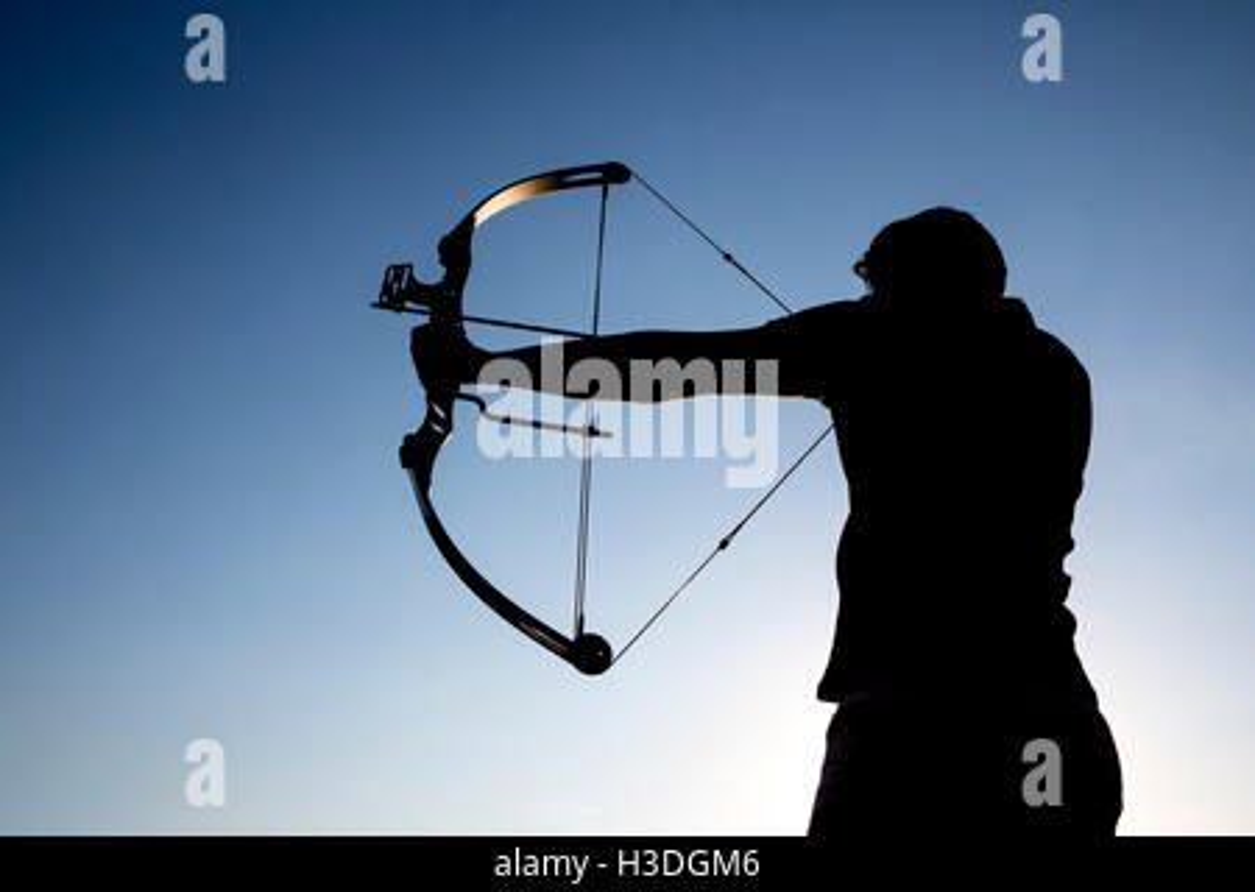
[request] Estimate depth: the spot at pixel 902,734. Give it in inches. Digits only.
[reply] 36.2
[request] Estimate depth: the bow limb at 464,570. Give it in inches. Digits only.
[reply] 67.3
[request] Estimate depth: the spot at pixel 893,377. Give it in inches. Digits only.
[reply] 41.4
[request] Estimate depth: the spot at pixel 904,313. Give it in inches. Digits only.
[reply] 43.4
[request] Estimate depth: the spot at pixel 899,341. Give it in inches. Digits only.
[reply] 42.1
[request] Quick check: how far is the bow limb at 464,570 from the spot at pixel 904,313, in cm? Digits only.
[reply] 83.6
